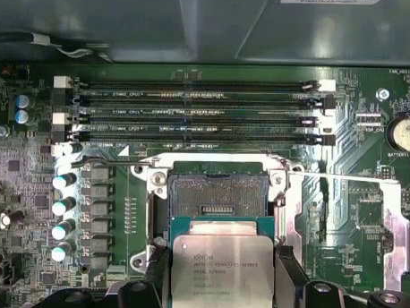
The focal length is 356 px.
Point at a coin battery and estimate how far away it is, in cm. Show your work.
Location: (406, 133)
Edges: (403, 150), (409, 116)
Size in the image = sqrt((409 - 403)^2 + (150 - 116)^2) = 35 px
True size ≈ 2.1 cm
Depth = focal length * true size / size in the image = 356 * 2.1 / 35 = 21.4 cm
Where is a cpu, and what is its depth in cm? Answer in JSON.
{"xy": [220, 277], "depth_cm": 15.0}
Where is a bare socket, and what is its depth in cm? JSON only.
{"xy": [218, 195], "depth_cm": 21.1}
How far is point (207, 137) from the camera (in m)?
0.212
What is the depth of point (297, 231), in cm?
21.5
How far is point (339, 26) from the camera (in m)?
0.139
